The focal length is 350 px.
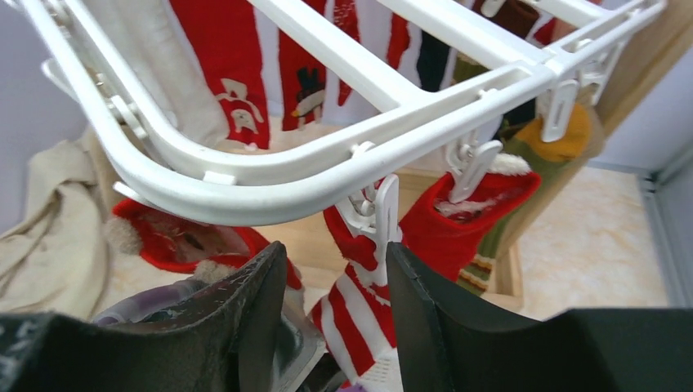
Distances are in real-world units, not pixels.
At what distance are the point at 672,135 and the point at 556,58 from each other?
68.4 centimetres

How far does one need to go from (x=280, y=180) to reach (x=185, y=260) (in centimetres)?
8.2

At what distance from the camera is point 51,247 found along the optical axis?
620 mm

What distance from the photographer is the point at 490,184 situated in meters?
0.184

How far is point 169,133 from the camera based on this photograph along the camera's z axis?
0.319ft

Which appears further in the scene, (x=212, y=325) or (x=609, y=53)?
(x=609, y=53)

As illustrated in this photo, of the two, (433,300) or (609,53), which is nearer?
(433,300)

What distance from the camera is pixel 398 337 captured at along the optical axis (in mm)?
117

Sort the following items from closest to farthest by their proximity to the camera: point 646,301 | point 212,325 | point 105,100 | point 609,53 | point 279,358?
point 212,325
point 105,100
point 279,358
point 609,53
point 646,301

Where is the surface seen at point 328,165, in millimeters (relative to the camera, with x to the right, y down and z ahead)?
(-6, -10, 107)

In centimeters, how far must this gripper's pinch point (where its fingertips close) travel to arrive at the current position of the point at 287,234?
50.8

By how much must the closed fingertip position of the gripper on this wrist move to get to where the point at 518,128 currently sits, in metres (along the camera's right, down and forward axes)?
(0.132, -0.072, 0.113)

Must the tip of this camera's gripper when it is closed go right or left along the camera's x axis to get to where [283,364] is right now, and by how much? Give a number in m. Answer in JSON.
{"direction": "left", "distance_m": 0.020}

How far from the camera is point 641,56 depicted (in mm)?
268

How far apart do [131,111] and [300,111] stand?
400mm

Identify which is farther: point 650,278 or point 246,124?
point 650,278

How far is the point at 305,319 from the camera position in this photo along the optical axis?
0.148m

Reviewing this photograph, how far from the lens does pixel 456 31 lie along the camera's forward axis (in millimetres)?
189

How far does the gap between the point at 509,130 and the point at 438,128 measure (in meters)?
0.172

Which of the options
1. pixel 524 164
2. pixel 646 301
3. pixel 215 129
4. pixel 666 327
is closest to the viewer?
pixel 666 327

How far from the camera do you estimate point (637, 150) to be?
2.260ft

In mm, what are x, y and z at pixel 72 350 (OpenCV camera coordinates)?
(-27, 15, 35)

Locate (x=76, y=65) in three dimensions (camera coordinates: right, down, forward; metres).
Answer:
(-0.083, -0.041, 0.107)

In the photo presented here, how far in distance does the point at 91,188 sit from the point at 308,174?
2.428 ft

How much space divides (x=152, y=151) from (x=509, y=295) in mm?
552

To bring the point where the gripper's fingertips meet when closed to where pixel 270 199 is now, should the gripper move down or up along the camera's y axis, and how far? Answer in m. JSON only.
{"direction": "up", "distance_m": 0.020}

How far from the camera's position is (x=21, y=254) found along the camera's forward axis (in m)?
0.629
